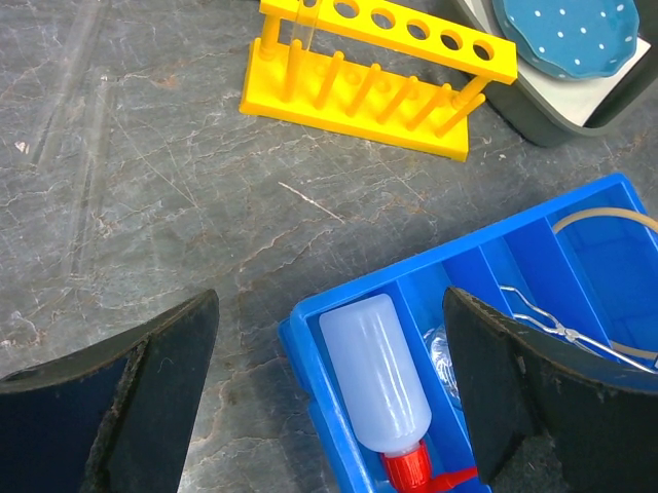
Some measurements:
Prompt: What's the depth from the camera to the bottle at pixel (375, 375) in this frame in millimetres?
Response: Approx. 284 millimeters.

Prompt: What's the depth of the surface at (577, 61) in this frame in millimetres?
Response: Approx. 455 millimeters.

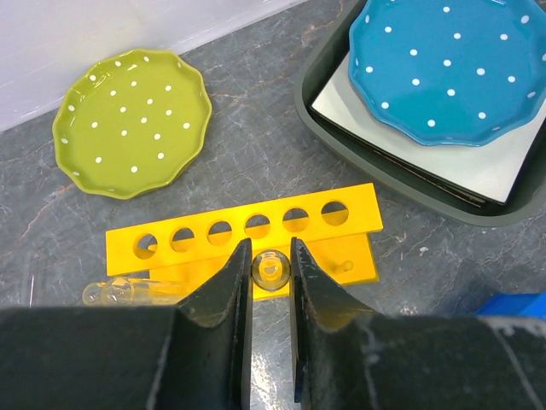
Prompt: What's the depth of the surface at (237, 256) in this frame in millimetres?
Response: Approx. 120 millimeters.

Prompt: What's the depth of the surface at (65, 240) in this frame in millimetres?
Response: Approx. 384 millimeters.

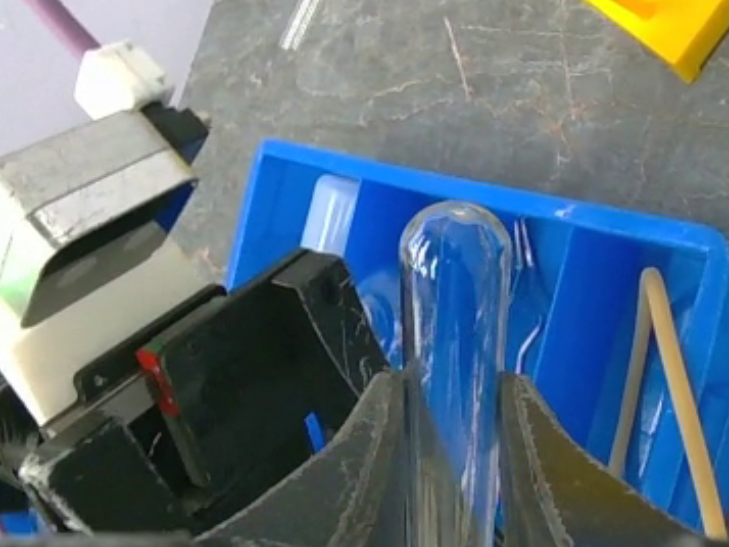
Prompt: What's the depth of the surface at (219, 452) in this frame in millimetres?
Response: Approx. 221 millimeters.

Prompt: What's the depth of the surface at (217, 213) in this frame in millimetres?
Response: Approx. 752 millimeters.

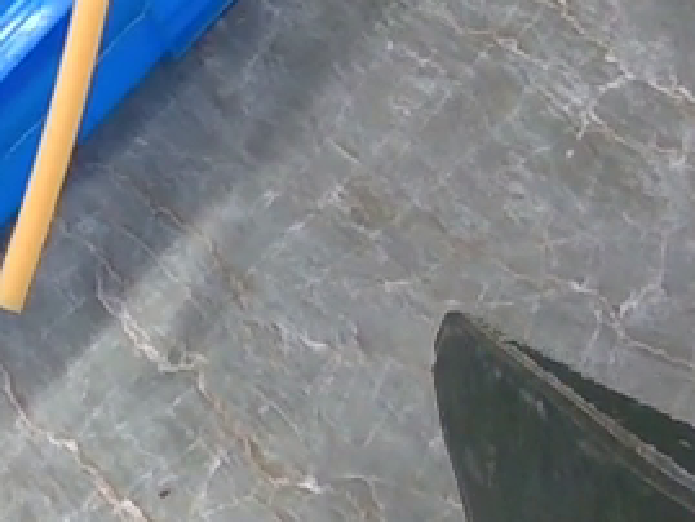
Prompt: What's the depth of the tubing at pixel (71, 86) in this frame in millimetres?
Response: Approx. 219 millimeters.

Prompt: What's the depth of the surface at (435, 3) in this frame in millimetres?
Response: Approx. 308 millimeters.

